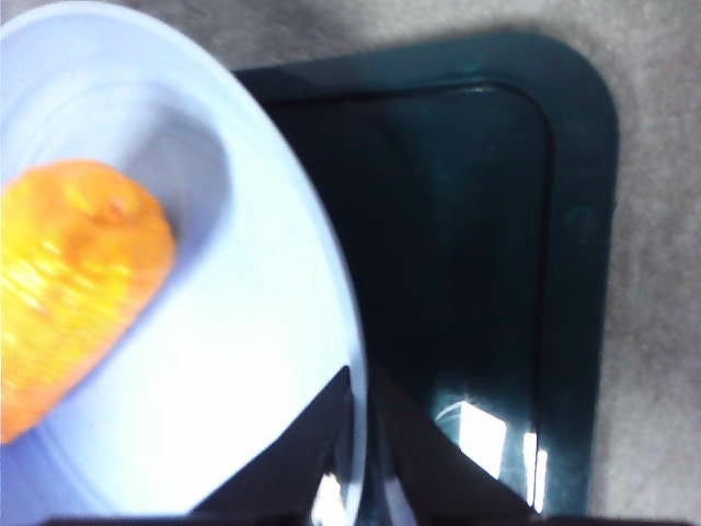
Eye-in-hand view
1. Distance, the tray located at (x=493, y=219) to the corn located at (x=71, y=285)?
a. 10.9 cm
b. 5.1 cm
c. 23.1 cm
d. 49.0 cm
a
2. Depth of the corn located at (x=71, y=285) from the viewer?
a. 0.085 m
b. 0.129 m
b
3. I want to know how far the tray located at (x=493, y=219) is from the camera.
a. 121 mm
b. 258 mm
a
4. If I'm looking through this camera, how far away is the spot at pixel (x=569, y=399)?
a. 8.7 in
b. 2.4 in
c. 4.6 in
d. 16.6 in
c
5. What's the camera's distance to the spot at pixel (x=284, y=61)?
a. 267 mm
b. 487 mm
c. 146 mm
c
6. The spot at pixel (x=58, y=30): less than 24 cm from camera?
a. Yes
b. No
a
